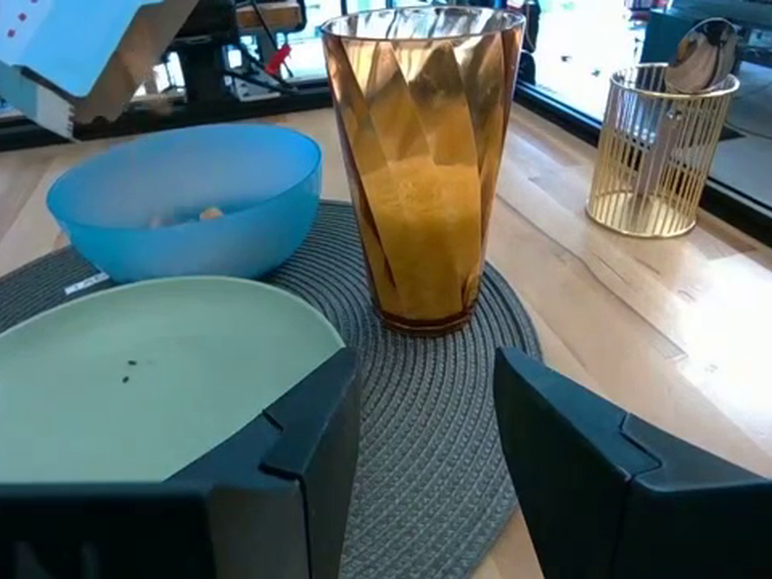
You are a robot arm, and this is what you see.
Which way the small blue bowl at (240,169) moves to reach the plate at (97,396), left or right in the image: left.
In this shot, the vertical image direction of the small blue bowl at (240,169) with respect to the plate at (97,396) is up.
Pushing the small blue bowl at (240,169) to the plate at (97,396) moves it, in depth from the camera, closer
